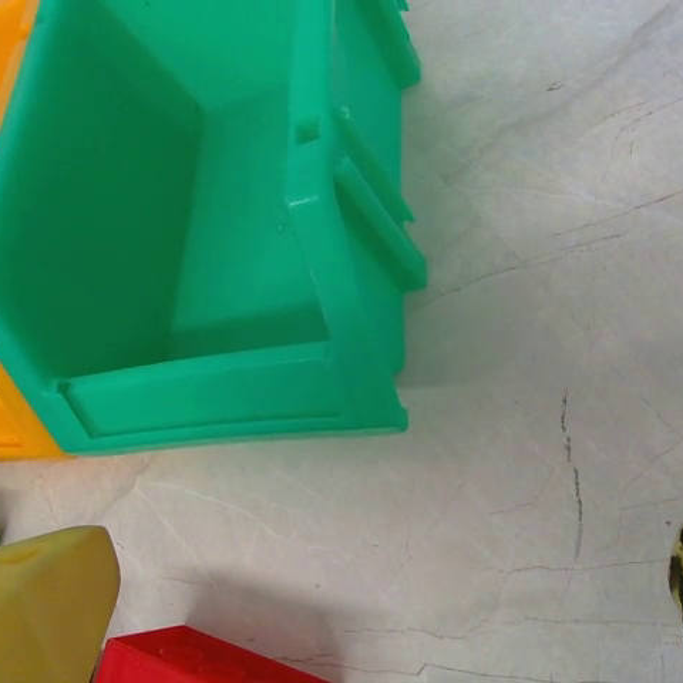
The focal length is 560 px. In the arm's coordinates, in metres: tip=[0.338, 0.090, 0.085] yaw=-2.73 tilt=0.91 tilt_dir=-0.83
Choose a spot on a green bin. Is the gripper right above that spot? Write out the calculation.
Green bin: at (357, 305)
Going straight down, the gripper lands at: (492, 560)
Offset right in the image ≈ -0.014 m
Offset up in the image ≈ 0.054 m
Image right, in the arm's axes = (cos(yaw), sin(yaw)) = (cos(-2.73), sin(-2.73)) = (-0.916, -0.400)
Image up, in the arm's axes = (-sin(yaw), cos(yaw)) = (0.400, -0.916)
Move = offset right × image right + offset up × image up = -0.014 × (-0.916, -0.400) + 0.054 × (0.400, -0.916) = (0.034, -0.044) m
Goal = tip + move = (0.338, 0.090) + (0.034, -0.044) = (0.372, 0.046) m
Length of the move = √(0.034² + (-0.044)²) = 0.056 m
Lined up (within 0.02 m)? 0.056 ≥ 0.02, so no
